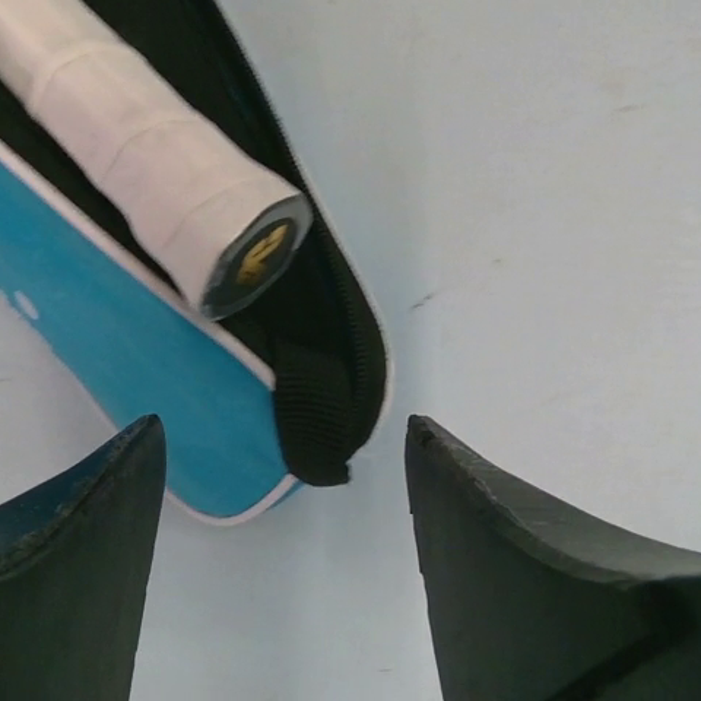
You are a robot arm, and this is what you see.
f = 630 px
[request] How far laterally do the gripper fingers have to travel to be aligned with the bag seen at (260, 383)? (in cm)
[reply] Roughly 0.6 cm to the left for the bag seen at (260, 383).
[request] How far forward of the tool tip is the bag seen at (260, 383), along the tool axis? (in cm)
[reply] Something like 0.7 cm.
